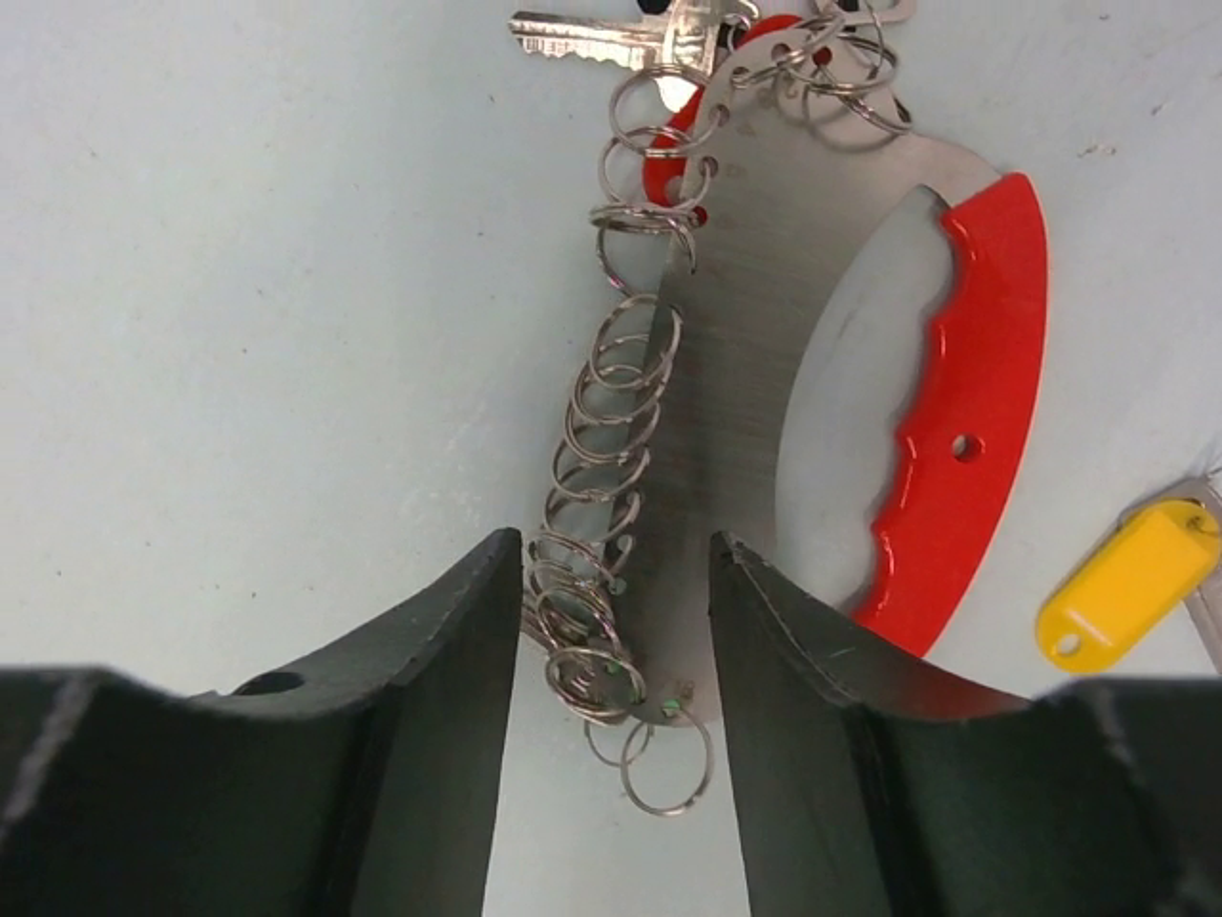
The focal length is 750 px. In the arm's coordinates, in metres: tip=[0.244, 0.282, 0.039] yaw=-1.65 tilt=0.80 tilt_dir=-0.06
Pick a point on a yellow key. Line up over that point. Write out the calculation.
Yellow key: at (1165, 553)
Where the gripper would land: (616, 530)
Error right in the image ≈ 0.125 m
Error up in the image ≈ -0.006 m
Image right, in the arm's axes = (cos(yaw), sin(yaw)) = (cos(-1.65), sin(-1.65)) = (-0.079, -0.997)
Image up, in the arm's axes = (-sin(yaw), cos(yaw)) = (0.997, -0.079)
Move = error right × image right + error up × image up = 0.125 × (-0.079, -0.997) + (-0.006) × (0.997, -0.079) = (-0.016, -0.124) m
Target = tip + move = (0.244, 0.282) + (-0.016, -0.124) = (0.228, 0.158) m
Length of the move = √((-0.016)² + (-0.124)²) = 0.125 m
Already lined up (within 0.02 m)? 0.125 ≥ 0.02, so no
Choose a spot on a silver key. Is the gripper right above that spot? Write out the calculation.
Silver key: at (680, 37)
Where the gripper would land: (616, 530)
Error right in the image ≈ 0.015 m
Error up in the image ≈ 0.106 m
Image right, in the arm's axes = (cos(yaw), sin(yaw)) = (cos(-1.65), sin(-1.65)) = (-0.079, -0.997)
Image up, in the arm's axes = (-sin(yaw), cos(yaw)) = (0.997, -0.079)
Move = error right × image right + error up × image up = 0.015 × (-0.079, -0.997) + 0.106 × (0.997, -0.079) = (0.104, -0.023) m
Target = tip + move = (0.244, 0.282) + (0.104, -0.023) = (0.348, 0.259) m
Length of the move = √(0.104² + (-0.023)²) = 0.107 m
Lined up (within 0.02 m)? 0.107 ≥ 0.02, so no
